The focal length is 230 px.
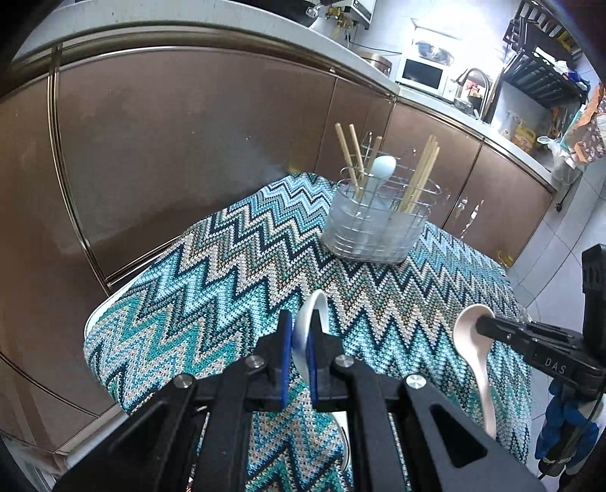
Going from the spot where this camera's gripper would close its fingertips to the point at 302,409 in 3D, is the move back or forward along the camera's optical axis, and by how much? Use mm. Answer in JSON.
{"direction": "forward", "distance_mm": 38}

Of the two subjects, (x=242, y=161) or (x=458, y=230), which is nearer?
(x=242, y=161)

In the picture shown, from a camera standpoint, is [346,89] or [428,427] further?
[346,89]

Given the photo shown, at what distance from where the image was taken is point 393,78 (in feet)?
3.763

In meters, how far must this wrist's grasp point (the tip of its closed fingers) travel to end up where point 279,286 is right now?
0.141

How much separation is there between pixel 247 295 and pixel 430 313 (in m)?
0.243

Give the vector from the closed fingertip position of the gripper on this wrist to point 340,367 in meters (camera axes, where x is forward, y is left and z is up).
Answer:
(-0.058, -0.014, -0.004)

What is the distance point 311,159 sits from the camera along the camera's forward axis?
569 mm

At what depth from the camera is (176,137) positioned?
9.85 inches

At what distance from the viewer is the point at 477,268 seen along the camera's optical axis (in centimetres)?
38.8

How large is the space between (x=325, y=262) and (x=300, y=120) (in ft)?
1.070

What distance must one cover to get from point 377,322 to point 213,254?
8.63 inches

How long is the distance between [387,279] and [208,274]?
240 millimetres

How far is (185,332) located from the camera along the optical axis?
0.200 m

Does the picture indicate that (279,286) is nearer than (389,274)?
Yes

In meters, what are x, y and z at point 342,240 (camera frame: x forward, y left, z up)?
(0.309, -0.057, 0.020)

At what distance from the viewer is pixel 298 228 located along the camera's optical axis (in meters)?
0.365

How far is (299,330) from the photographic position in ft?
0.358

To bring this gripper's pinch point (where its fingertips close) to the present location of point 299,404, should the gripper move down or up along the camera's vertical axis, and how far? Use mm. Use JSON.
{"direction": "down", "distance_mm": 94}

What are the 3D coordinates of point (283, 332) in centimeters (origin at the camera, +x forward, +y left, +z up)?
(9.8, 0.7, -3.4)

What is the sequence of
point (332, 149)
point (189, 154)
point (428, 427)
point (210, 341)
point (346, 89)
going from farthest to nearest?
point (332, 149), point (346, 89), point (189, 154), point (210, 341), point (428, 427)

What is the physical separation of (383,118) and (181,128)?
35.17 inches

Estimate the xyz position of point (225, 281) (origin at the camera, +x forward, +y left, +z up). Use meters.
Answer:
(0.261, 0.087, -0.030)

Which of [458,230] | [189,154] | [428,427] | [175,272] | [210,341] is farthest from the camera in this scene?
[458,230]

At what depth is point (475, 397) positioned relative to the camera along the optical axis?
0.179 meters

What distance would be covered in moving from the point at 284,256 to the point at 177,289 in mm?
145

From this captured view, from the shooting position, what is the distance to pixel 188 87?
214 millimetres
